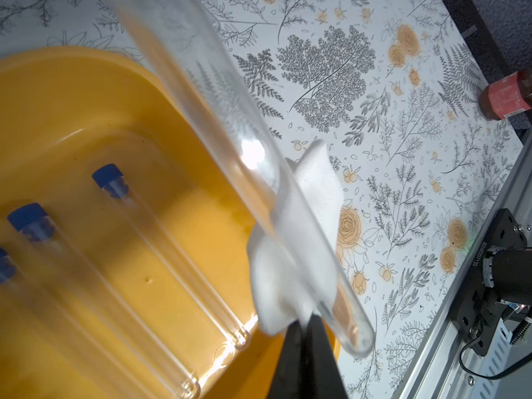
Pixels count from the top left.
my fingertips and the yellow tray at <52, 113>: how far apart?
Around 18.7 cm
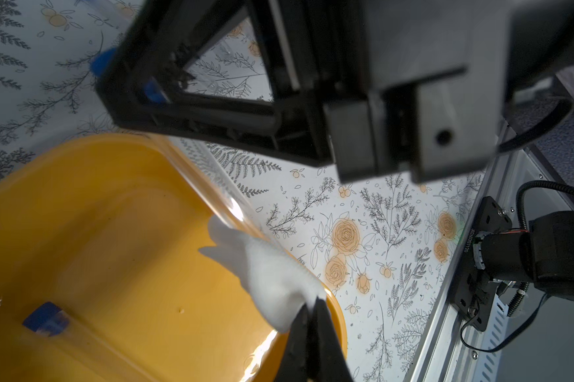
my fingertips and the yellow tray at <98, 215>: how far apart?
Around 19.6 cm
